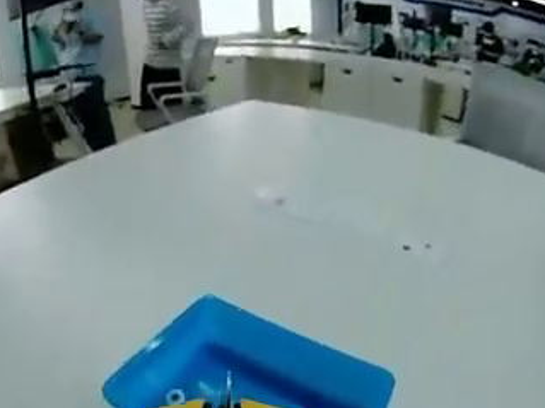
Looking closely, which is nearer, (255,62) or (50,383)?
(50,383)

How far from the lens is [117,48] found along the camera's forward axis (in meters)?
3.88

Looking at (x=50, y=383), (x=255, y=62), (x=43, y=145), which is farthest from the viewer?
(x=255, y=62)

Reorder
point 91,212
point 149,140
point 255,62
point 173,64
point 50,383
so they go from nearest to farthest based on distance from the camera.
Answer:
point 50,383
point 91,212
point 149,140
point 173,64
point 255,62

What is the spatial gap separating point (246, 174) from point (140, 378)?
0.44 meters

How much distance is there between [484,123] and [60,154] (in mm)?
2281

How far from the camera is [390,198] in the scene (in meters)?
0.56

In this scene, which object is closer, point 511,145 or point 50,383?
point 50,383

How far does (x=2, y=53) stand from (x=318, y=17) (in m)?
4.86

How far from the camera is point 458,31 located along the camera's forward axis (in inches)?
157.08

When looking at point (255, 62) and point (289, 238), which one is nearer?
point (289, 238)

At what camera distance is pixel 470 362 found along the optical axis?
0.926ft

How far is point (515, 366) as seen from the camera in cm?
27.2

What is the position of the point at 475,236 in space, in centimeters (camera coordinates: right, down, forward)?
(30.1, 4.2, 47.2)

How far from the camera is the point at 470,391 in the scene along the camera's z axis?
0.25 metres

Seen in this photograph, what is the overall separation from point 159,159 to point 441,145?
2.178 feet

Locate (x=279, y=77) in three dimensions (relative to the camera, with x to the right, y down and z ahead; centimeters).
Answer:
(8.4, -113.3, 312.0)

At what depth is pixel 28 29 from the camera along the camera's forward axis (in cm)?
134.0

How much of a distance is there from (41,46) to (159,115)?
96.3 cm

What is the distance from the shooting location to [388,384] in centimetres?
21.5

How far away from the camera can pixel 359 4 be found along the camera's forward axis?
406.1cm

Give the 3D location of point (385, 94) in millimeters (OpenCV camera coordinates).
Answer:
(775, -735, 2294)

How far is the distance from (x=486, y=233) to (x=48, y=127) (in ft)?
7.11
